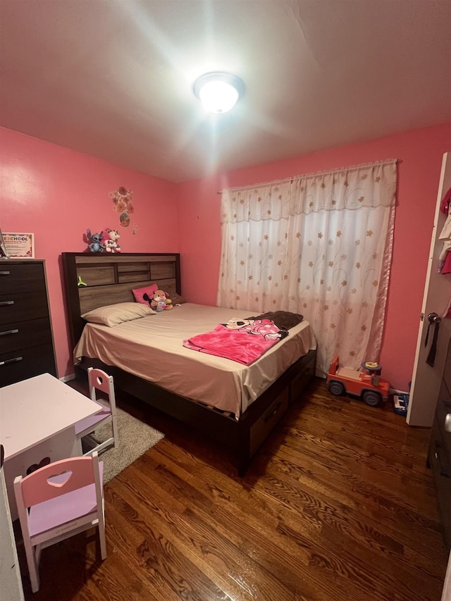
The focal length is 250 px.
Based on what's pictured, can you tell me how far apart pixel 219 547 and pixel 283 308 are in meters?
2.28

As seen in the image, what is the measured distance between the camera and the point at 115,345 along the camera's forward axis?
239 cm

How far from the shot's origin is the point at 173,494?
1547mm

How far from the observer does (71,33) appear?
128 centimetres

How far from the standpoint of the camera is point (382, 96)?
1762 mm

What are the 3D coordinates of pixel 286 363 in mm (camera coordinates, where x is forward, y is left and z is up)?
(2205, -535, -550)

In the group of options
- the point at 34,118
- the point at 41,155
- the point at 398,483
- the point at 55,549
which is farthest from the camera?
the point at 41,155

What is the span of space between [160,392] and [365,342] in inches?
83.0

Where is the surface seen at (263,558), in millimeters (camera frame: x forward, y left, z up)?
(1233, -185, -1265)

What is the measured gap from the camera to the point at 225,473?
5.58 feet

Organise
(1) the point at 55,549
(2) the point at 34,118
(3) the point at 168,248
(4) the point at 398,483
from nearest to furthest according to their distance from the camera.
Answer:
(1) the point at 55,549
(4) the point at 398,483
(2) the point at 34,118
(3) the point at 168,248

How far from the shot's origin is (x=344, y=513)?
1.44 metres

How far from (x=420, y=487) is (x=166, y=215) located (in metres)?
3.95

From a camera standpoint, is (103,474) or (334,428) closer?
(103,474)

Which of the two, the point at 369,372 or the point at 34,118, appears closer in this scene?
the point at 34,118

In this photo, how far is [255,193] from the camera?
3.12 meters

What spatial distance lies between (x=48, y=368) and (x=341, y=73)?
3210 millimetres

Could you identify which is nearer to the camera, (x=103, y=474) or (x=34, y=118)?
(x=103, y=474)

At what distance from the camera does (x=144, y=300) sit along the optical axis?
3.37m

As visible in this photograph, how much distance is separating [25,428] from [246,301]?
102 inches

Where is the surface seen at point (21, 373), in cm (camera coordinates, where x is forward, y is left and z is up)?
(217, 176, -63)

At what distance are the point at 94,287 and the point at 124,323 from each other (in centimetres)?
61

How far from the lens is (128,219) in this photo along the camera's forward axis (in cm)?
332
